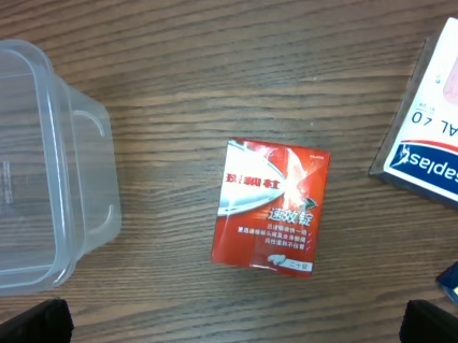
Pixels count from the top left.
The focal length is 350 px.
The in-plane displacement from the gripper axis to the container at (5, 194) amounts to 189 mm to the left and 50 mm down.
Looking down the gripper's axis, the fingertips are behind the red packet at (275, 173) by 148 mm.
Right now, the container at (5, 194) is 272 mm from the gripper tips.
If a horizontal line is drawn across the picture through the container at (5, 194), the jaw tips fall below it.
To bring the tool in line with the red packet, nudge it right.
